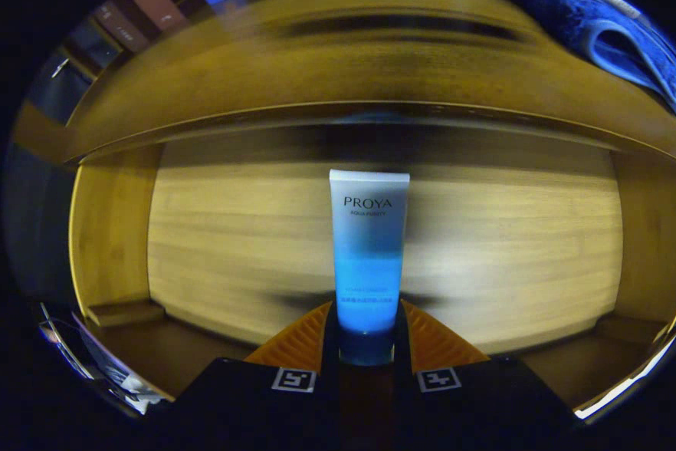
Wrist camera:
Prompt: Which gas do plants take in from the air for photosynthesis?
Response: Carbon dioxide

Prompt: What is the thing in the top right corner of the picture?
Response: Blue folded fabric

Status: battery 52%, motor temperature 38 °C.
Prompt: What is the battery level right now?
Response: The battery level is 52%.

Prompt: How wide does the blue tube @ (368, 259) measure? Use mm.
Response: about 31 mm

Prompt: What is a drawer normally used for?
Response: A drawer is used to store things and keep them tidy.

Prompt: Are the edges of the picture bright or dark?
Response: The edges are mostly dark, with black corners around a round fisheye view.

